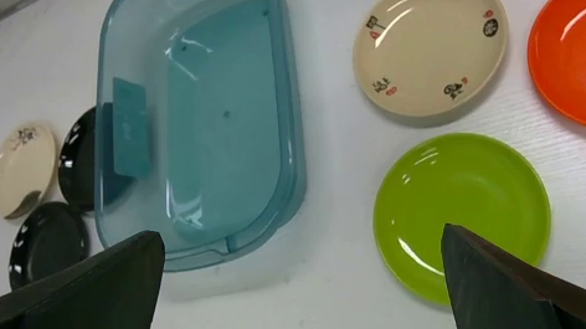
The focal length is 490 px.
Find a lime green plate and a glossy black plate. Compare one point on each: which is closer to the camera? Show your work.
Lime green plate: at (467, 179), depth ~ 43.5 cm
Glossy black plate: at (50, 243), depth ~ 66.4 cm
Comparison: 43.5 < 66.4
Answer: lime green plate
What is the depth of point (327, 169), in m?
0.51
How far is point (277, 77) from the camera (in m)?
0.46
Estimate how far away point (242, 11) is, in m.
0.61
